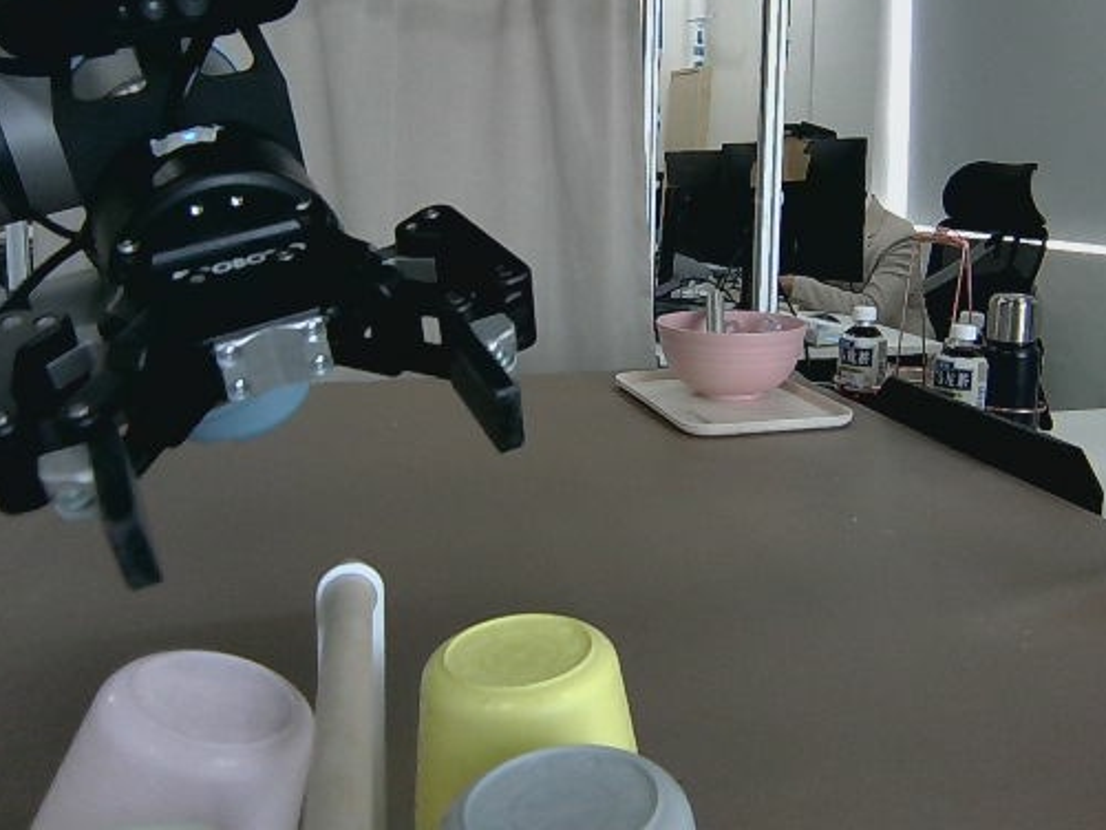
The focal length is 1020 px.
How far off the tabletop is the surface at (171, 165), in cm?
30.2 centimeters.
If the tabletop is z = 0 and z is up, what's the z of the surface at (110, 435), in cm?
22.8 centimeters.
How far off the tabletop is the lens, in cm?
30.6 centimeters.
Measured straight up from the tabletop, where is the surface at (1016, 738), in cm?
0.0 centimeters.
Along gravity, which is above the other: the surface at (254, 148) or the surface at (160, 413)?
The surface at (254, 148).
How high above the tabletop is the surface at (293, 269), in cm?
27.0 centimeters.
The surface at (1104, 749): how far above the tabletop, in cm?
0.0 centimeters.
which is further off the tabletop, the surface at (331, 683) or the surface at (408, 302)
The surface at (408, 302).
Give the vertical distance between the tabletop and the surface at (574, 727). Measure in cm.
15.3 centimeters.
